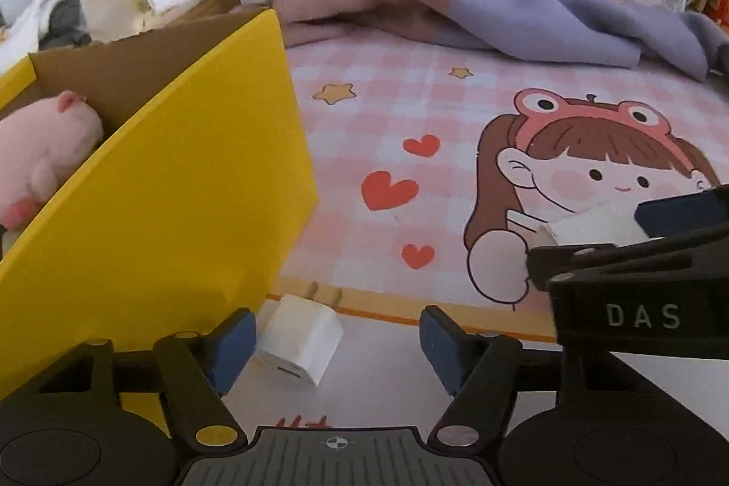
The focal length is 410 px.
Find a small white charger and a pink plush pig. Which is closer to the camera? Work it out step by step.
Small white charger: at (299, 341), depth ≈ 15.6 cm
Pink plush pig: at (39, 145), depth ≈ 20.4 cm
Compare the depths: 15.6 < 20.4
Answer: small white charger
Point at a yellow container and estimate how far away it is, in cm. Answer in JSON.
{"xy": [177, 227], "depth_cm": 13.2}
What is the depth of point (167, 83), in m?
0.208
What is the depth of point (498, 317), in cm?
17.4
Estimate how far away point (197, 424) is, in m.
0.062
